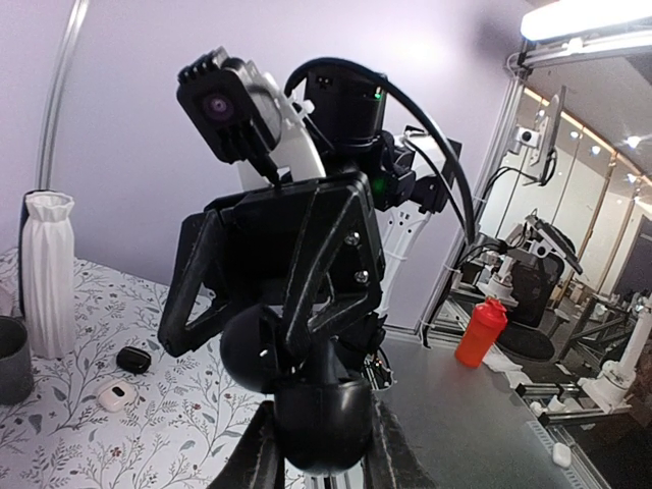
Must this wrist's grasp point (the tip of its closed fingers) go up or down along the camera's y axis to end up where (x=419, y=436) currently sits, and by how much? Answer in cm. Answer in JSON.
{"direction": "down", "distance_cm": 27.9}

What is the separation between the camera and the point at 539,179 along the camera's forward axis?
0.600m

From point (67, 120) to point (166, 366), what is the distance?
0.616 meters

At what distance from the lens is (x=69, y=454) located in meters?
0.277

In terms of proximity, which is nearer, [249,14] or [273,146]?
[273,146]

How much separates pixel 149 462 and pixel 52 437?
0.419 ft

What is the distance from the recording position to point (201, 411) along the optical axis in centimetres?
43.3

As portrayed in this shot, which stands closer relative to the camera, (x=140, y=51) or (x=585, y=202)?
(x=140, y=51)

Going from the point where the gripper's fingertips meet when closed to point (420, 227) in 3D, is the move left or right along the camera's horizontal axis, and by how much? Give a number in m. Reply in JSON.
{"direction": "right", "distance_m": 0.161}

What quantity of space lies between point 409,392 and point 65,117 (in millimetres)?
974

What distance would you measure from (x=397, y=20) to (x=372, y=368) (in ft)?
2.388

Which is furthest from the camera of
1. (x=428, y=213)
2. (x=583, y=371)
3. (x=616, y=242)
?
(x=616, y=242)

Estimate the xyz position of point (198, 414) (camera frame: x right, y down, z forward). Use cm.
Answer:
(-17.5, 24.5, 42.6)

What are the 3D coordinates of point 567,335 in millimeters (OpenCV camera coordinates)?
(2412, 942, 2737)

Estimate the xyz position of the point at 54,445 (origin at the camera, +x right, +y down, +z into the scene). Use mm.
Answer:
(-318, 244, 276)

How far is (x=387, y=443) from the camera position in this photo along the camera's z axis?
6.9cm

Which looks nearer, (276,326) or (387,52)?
(276,326)

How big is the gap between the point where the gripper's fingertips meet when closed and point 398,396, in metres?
0.578

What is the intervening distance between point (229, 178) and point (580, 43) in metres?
0.746

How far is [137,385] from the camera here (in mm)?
430

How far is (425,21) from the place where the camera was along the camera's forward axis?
634 millimetres

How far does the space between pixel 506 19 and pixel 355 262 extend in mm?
830

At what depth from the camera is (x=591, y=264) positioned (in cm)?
370.3

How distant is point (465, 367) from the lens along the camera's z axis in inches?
30.06

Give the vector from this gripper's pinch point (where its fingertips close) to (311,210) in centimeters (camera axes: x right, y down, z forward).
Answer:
(-0.5, -6.5, 6.0)

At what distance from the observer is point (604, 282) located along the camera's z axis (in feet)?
11.307

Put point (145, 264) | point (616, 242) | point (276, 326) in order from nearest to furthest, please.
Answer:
point (276, 326), point (145, 264), point (616, 242)
